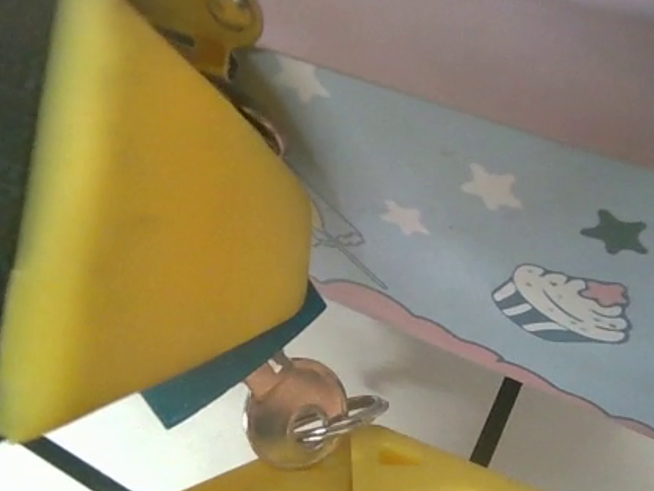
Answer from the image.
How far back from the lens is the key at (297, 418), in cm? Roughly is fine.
about 8 centimetres
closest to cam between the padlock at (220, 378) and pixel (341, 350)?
the padlock at (220, 378)
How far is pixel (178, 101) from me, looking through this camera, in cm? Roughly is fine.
about 5 centimetres
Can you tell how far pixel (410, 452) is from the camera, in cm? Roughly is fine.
about 8 centimetres
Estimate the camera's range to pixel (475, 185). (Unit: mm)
about 66 millimetres
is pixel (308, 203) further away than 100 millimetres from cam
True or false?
false
